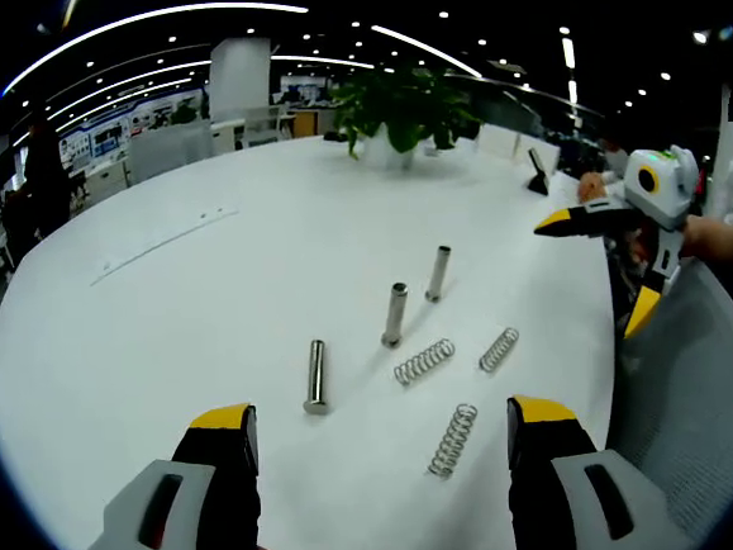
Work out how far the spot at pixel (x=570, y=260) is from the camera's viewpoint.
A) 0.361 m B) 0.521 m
A
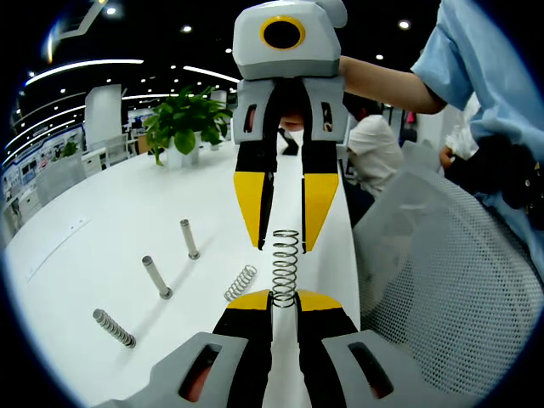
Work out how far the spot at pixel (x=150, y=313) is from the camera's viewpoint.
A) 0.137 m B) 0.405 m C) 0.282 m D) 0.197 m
A
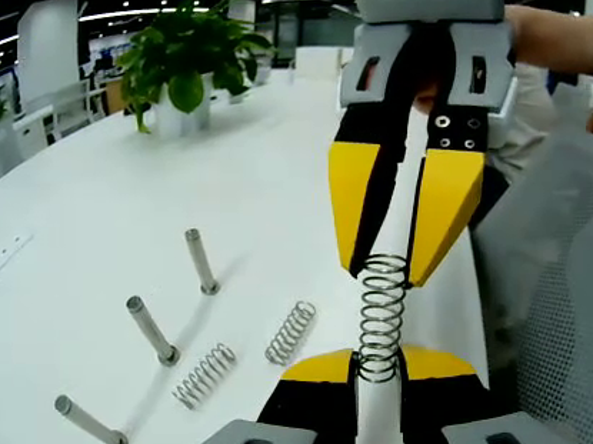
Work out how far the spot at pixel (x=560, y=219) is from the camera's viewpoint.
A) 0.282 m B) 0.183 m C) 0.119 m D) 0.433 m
B
